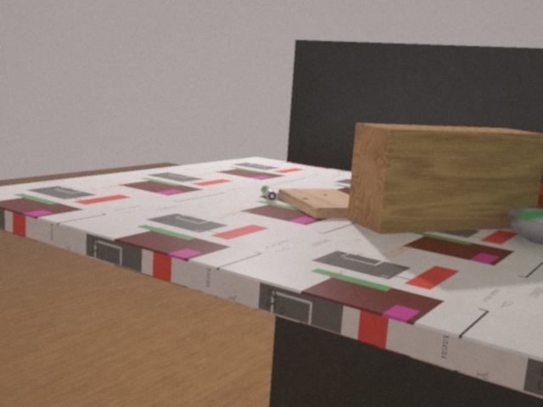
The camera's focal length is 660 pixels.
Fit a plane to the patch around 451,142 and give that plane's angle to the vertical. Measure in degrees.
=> 0
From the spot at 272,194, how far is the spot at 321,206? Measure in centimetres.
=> 11.1
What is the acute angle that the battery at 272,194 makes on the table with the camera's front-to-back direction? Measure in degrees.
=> 13
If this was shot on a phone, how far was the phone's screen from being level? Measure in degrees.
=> 79
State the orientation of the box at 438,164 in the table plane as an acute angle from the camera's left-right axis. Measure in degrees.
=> 24
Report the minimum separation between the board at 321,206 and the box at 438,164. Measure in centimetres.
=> 0.7
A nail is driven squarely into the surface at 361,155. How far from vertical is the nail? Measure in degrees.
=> 90
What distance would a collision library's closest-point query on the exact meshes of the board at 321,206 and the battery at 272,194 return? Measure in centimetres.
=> 0.8
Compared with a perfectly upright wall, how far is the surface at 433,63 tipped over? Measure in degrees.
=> 0
